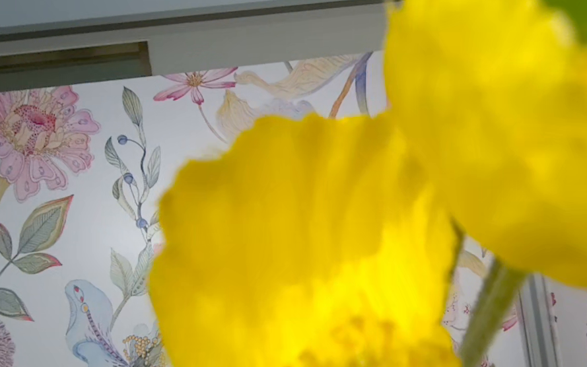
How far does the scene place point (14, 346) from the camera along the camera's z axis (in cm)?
63.8

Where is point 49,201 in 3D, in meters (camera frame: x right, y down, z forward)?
(-0.315, 0.030, 0.673)

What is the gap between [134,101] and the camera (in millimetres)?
690

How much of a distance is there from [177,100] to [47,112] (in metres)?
0.172

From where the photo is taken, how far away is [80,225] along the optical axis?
662mm

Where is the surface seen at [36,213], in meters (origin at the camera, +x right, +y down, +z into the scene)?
(-0.331, 0.044, 0.672)

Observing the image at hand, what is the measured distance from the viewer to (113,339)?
2.053 ft

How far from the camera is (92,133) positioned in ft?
2.254

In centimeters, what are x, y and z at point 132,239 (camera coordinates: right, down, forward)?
(-20.9, 7.6, 65.1)

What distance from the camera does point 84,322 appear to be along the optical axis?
0.635 meters

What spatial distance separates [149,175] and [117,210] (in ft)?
0.198

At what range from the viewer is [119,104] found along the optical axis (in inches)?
27.21

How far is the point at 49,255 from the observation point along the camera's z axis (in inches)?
25.91

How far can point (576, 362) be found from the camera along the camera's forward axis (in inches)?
18.50
